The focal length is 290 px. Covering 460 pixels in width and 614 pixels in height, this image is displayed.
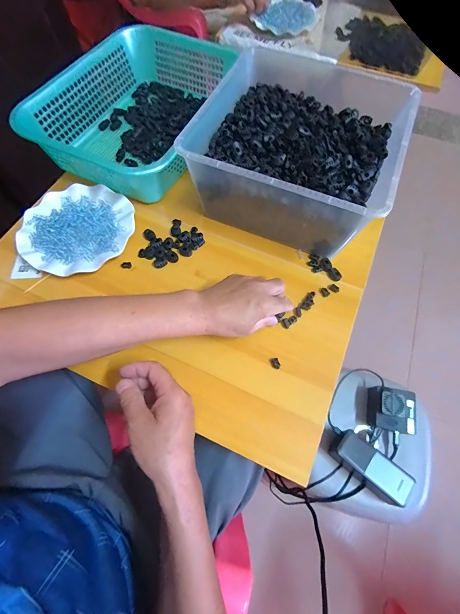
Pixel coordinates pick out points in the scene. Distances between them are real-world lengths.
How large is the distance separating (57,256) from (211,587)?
47.3 centimetres

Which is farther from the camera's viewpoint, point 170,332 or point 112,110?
point 112,110

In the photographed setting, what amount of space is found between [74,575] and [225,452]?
0.650 ft

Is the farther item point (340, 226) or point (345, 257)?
point (345, 257)

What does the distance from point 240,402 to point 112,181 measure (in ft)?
1.39

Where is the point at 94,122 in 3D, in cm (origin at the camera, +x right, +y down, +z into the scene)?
(-28.6, -38.9, 61.1)

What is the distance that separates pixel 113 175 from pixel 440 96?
1.56 m

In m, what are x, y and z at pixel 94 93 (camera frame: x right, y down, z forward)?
(-0.276, -0.434, 0.591)

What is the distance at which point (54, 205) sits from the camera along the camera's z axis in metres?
0.51

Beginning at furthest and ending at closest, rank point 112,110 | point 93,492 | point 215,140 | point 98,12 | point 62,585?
point 98,12 > point 112,110 > point 215,140 > point 93,492 > point 62,585

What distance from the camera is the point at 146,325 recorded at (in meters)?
0.33

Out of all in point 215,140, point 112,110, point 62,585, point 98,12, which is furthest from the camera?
point 98,12

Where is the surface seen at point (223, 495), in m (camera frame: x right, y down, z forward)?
(-0.009, 0.252, 0.387)

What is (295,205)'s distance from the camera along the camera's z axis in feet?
1.34

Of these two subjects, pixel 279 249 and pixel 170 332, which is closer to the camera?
pixel 170 332

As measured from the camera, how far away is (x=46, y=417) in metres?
0.44

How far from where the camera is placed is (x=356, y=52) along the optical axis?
0.73 m

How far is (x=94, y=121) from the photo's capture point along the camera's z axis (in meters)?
0.61

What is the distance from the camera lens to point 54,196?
1.672 feet

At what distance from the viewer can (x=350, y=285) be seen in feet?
1.54

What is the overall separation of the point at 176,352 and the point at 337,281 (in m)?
0.28

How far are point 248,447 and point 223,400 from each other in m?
0.07

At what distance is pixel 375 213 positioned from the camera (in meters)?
0.35
